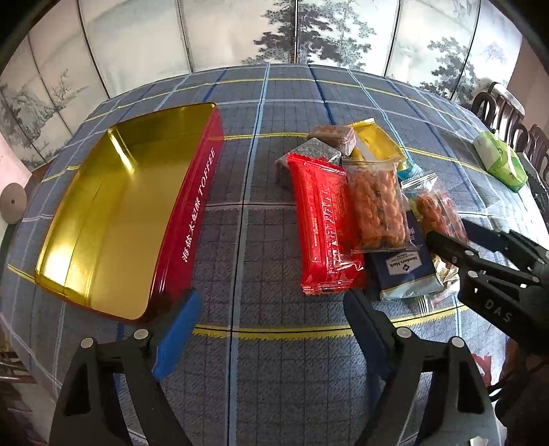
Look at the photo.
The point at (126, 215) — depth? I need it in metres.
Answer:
0.19 metres.
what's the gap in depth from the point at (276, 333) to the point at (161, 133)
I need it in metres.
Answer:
0.10 metres.
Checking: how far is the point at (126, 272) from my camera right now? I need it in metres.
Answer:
0.16 metres.
